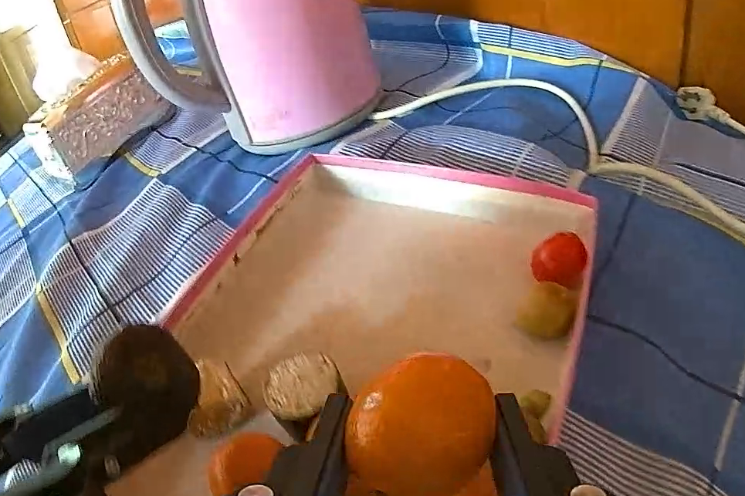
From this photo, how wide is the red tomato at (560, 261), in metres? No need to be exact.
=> Something like 0.03 metres.
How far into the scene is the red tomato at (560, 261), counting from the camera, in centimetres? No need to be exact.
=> Estimated at 22 centimetres.
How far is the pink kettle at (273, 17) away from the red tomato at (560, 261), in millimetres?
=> ~259 millimetres
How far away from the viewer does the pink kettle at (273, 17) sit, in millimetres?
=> It's 293 millimetres away.
